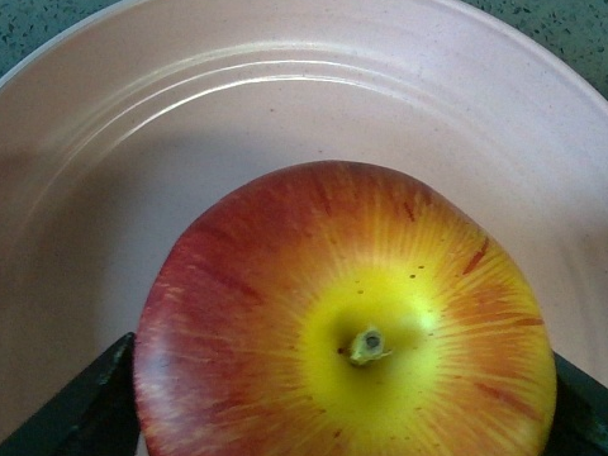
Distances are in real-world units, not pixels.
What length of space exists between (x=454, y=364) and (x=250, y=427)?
30 millimetres

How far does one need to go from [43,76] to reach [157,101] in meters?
0.029

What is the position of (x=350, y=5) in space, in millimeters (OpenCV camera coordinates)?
(13, -62, 142)

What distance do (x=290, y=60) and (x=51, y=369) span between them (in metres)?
0.105

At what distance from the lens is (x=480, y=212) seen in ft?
0.486

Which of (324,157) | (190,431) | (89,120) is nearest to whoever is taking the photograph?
(190,431)

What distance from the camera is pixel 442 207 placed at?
8.3 cm

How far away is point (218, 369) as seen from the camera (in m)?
0.068

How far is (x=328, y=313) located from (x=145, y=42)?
9.5 cm

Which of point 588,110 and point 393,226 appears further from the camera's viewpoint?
point 588,110

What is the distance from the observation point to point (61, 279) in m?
0.124

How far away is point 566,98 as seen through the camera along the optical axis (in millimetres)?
140

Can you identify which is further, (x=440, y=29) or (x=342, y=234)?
(x=440, y=29)

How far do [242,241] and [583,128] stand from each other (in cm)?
11.0

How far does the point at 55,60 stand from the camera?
0.119 m

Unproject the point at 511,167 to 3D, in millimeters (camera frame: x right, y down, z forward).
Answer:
(59, -17, 148)

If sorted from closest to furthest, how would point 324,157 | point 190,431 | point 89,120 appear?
1. point 190,431
2. point 89,120
3. point 324,157

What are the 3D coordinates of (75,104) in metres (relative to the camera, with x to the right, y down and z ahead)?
(-0.058, -0.031, 0.125)

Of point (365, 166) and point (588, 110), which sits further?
point (588, 110)

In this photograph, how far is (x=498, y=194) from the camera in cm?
14.8

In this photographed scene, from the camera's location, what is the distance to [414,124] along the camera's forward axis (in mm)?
152

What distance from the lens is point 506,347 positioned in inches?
2.94
